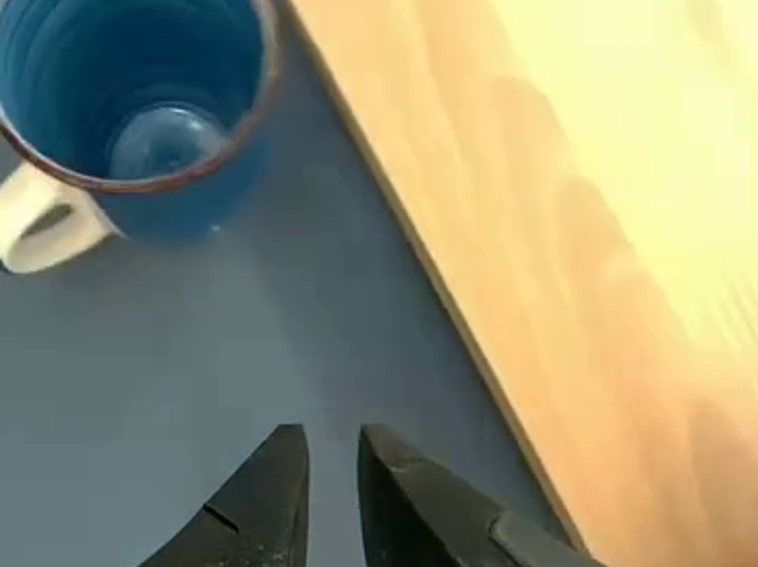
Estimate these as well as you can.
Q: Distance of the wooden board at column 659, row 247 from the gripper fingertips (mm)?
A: 200
